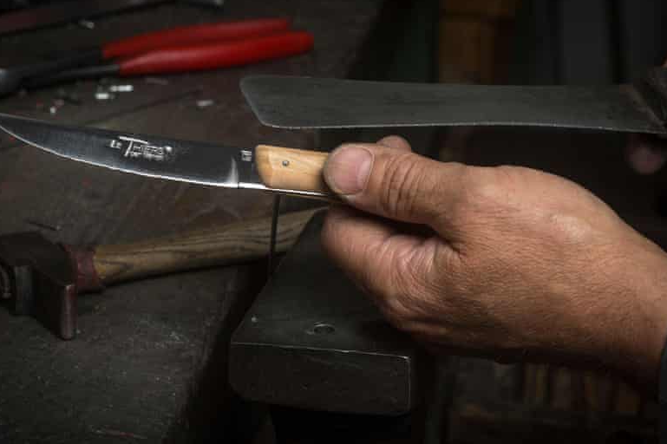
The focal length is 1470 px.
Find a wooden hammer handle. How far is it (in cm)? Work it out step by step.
Position in the image: (196, 248)
Endpoints: (94, 267), (321, 210)
Apparent span = √((321 − 94)² + (267 − 210)²) = 234 px
Actual span ≈ 12.3 cm
Depth = focal length × actual span ÷ apparent span = 1470 × 12.3 ÷ 234 = 77.3 cm
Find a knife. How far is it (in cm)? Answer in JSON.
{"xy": [177, 158], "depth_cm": 68.7}
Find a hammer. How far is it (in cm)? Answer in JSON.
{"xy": [102, 266], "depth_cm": 74.6}
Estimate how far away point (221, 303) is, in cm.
75.5
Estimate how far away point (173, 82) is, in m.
1.035
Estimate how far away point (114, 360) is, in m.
0.704
